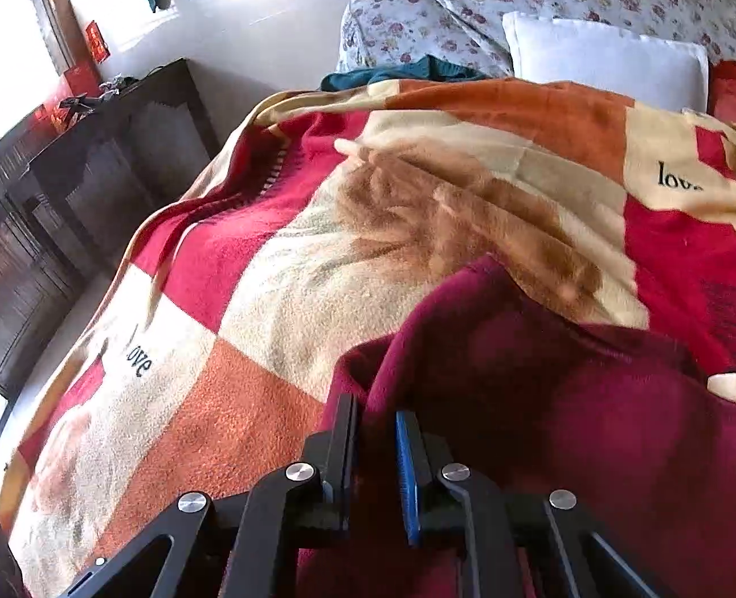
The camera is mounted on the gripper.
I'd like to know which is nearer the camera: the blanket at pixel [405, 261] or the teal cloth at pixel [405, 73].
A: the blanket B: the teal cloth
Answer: A
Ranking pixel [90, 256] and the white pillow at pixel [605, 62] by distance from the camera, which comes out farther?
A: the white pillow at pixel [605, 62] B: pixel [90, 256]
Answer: B
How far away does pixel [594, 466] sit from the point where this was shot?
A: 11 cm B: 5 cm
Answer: A
